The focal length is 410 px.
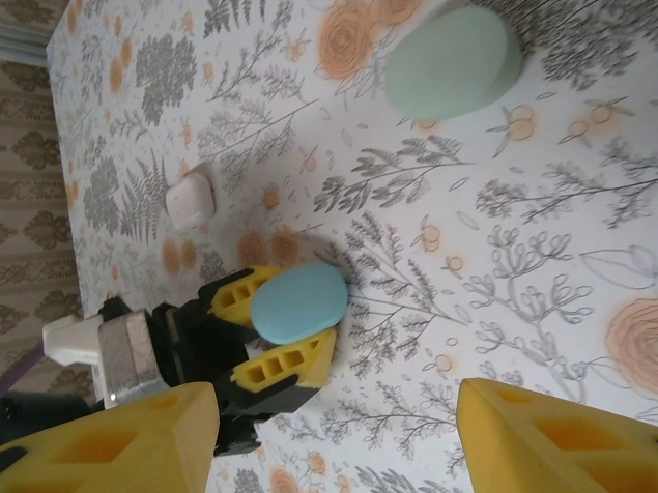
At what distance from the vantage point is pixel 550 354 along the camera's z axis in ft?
0.58

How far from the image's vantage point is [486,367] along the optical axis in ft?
0.66

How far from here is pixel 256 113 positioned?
305 mm

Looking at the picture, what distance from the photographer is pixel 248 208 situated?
0.32 metres

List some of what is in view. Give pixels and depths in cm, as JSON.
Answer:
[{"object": "mint case", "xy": [454, 61], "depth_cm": 17.0}]

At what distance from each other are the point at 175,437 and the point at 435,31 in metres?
0.18

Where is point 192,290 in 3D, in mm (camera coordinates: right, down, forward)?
(-136, 44, 403)

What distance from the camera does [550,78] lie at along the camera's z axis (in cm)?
16.7

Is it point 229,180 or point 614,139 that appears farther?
point 229,180

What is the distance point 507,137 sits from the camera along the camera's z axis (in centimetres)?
18.2

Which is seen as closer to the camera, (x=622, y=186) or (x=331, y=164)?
(x=622, y=186)

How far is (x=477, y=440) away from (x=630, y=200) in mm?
125

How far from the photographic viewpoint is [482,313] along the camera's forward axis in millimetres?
198

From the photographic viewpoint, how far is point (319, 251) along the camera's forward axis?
10.74 inches

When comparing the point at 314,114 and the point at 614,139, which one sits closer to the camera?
the point at 614,139

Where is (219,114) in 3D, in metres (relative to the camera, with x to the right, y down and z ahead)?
(-0.092, -0.111, 0.339)

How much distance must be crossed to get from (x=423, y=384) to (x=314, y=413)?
10.3cm

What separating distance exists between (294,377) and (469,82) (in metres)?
0.18
